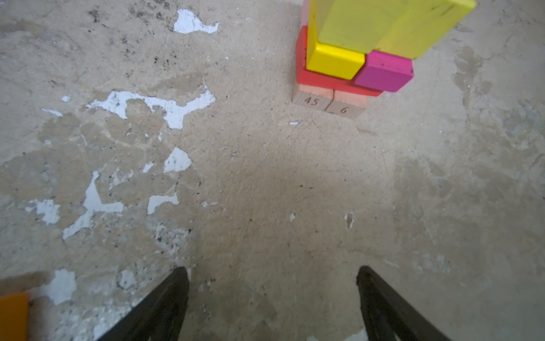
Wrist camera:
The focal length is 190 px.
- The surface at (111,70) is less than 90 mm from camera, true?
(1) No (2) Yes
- 1
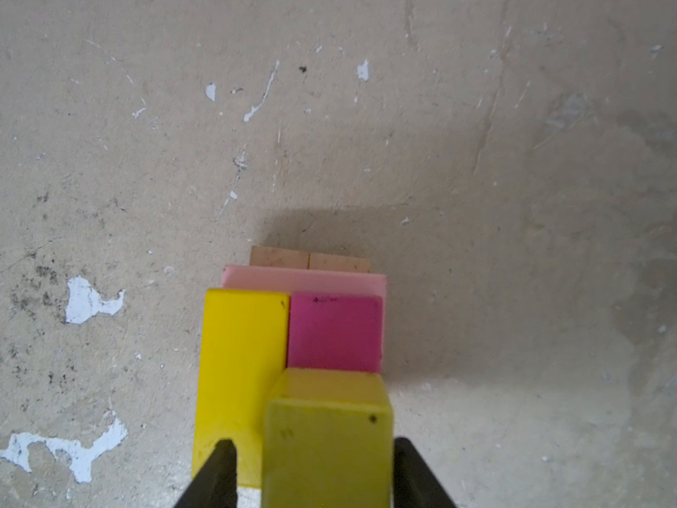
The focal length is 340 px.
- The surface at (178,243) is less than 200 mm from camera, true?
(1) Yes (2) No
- 1
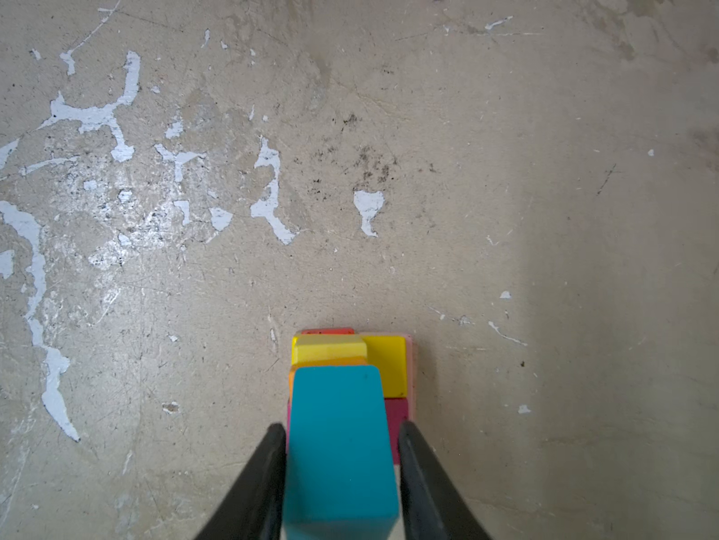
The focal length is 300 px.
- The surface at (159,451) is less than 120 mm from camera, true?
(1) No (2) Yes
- 1
